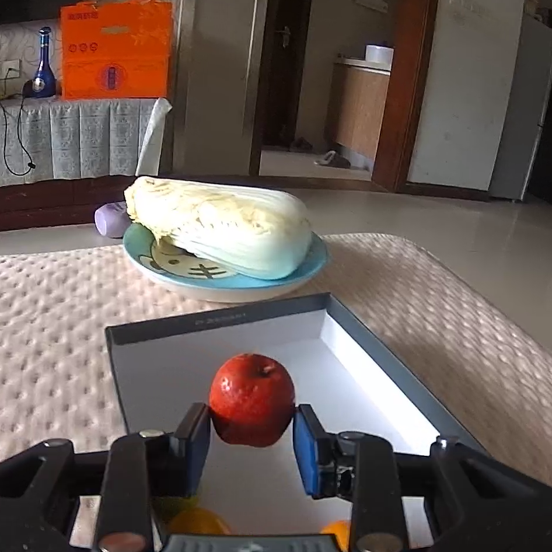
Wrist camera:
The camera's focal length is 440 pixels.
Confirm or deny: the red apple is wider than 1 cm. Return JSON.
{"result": true}

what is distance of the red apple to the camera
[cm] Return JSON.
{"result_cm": 13.9}

